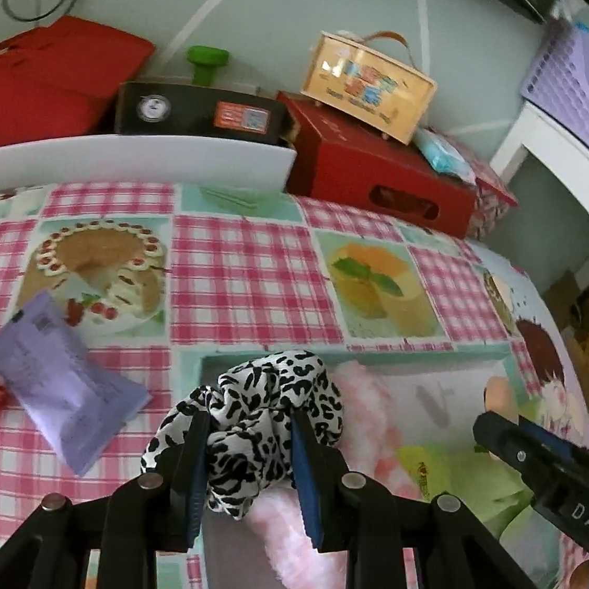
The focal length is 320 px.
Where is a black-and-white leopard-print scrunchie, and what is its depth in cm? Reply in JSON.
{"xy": [250, 403], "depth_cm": 12.2}
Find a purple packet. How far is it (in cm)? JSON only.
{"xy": [79, 403], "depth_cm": 14.9}
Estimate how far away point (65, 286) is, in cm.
20.1
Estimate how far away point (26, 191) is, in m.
0.235
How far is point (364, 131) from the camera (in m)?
0.411
